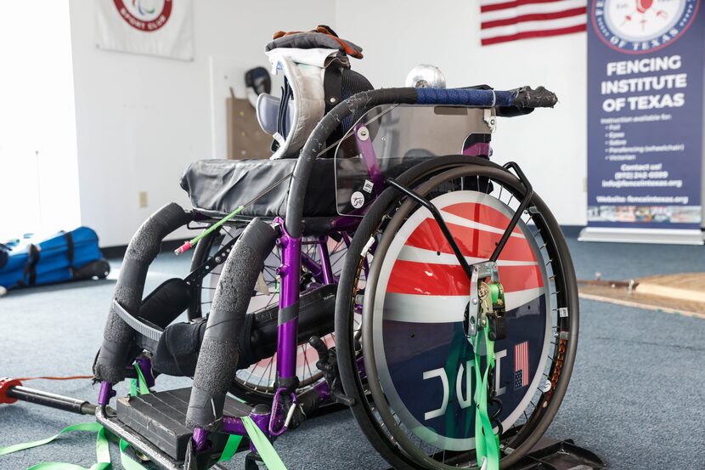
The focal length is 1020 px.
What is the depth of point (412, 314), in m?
1.90
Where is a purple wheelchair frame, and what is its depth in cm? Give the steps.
Pixel: (339, 224)
Edges: (196, 449), (417, 92)
Size in pixels = √((417 - 196)² + (449 - 92)²) = 420 px
True size ≈ 77.8 cm
Depth = focal length · true size / size in pixels = 1020 · 77.8 / 420 = 188.9 cm
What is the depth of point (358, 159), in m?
1.95
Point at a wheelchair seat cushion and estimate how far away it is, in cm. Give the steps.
Pixel: (259, 176)
Edges: (184, 189), (427, 157)
Size in pixels = √((427 - 184)² + (189 - 157)²) = 245 px
True size ≈ 49.3 cm
Depth = focal length · true size / size in pixels = 1020 · 49.3 / 245 = 205.2 cm
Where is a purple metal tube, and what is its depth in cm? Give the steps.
Pixel: (289, 306)
Edges: (282, 221), (287, 377)
Size in pixels = √((287 - 282)² + (377 - 221)²) = 156 px
True size ≈ 28.9 cm
Depth = focal length · true size / size in pixels = 1020 · 28.9 / 156 = 189.0 cm
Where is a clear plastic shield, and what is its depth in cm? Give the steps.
Pixel: (403, 145)
Edges: (336, 174), (493, 110)
Size in pixels = √((493 - 336)² + (174 - 110)²) = 170 px
True size ≈ 33.2 cm
Depth = focal length · true size / size in pixels = 1020 · 33.2 / 170 = 199.2 cm
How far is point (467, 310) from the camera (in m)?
1.95
